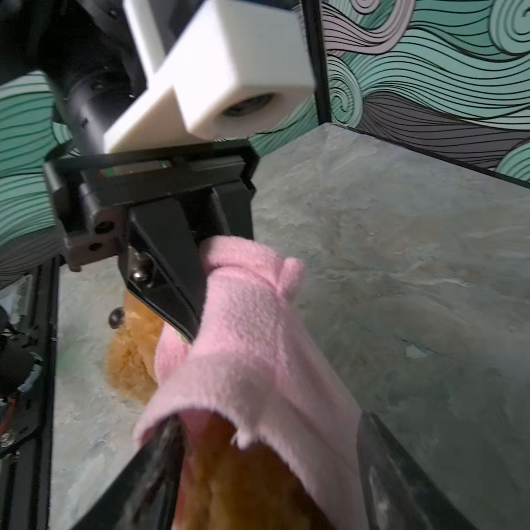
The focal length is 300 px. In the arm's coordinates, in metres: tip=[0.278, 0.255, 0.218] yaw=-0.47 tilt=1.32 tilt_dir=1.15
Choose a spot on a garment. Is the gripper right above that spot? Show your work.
Garment: at (245, 343)
Spot straight below the gripper: (265, 430)
Error right in the picture ≈ -0.002 m
Error up in the picture ≈ 0.017 m
Picture right, in the arm's axes = (cos(yaw), sin(yaw)) = (cos(-0.47), sin(-0.47)) = (0.892, -0.453)
Picture up, in the arm's axes = (-sin(yaw), cos(yaw)) = (0.453, 0.892)
Move = error right × picture right + error up × picture up = -0.002 × (0.892, -0.453) + 0.017 × (0.453, 0.892) = (0.006, 0.016) m
Target = tip + move = (0.278, 0.255) + (0.006, 0.016) = (0.284, 0.271) m
Distance to move = √(0.006² + 0.016²) = 0.017 m
Lined up (within 0.02 m)? 0.017 < 0.02, so yes
